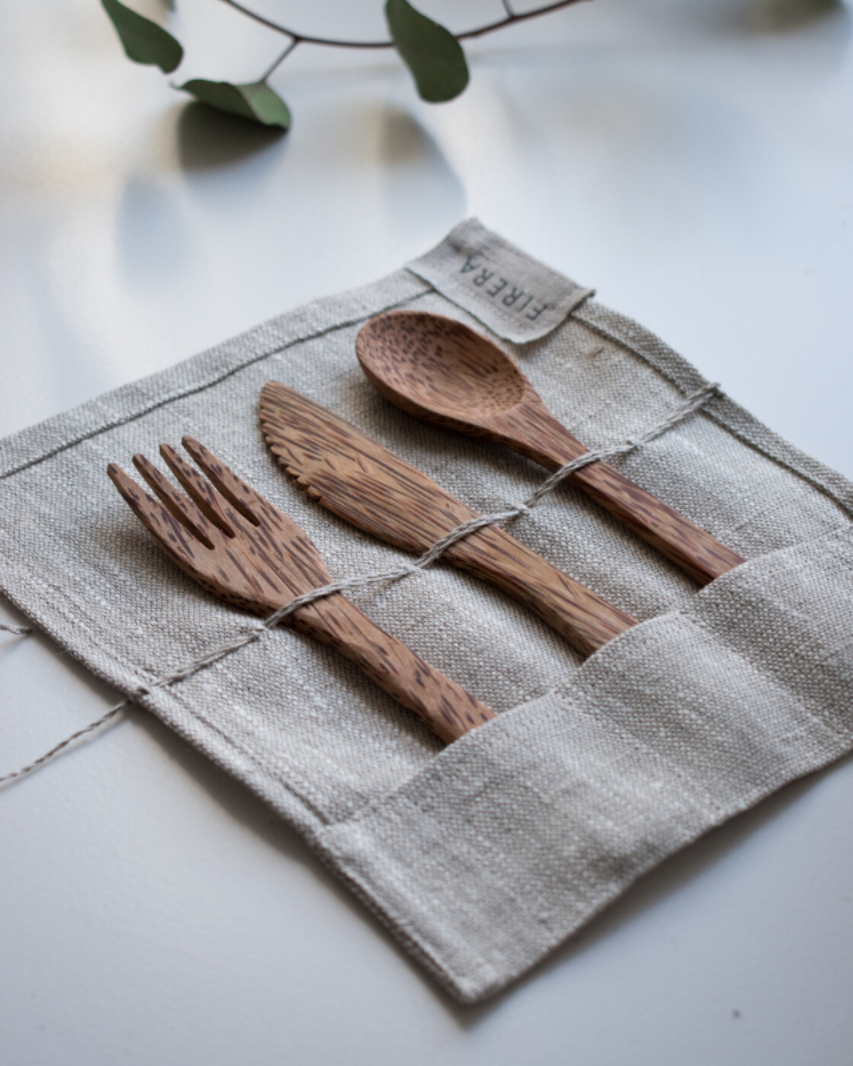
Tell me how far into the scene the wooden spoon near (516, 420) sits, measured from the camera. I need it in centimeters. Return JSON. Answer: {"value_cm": 40.9}
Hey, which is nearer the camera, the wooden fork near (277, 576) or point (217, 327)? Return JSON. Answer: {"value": "wooden fork near (277, 576)"}
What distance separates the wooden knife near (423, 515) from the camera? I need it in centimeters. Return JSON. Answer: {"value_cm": 38.3}
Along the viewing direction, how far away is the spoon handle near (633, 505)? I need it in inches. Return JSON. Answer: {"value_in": 15.2}
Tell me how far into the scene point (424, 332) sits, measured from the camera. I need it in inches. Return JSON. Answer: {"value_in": 16.9}
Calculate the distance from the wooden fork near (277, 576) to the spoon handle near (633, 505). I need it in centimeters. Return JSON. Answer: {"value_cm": 9.5}
